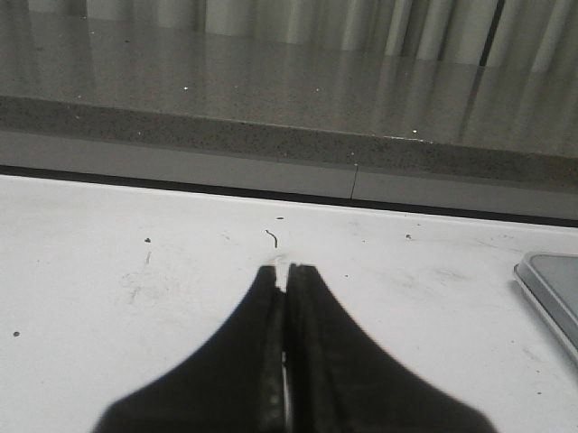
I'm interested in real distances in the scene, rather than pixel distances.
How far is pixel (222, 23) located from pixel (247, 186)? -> 66.3 centimetres.
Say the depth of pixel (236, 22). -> 106.2 centimetres.
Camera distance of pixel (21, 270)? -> 37.4 centimetres.
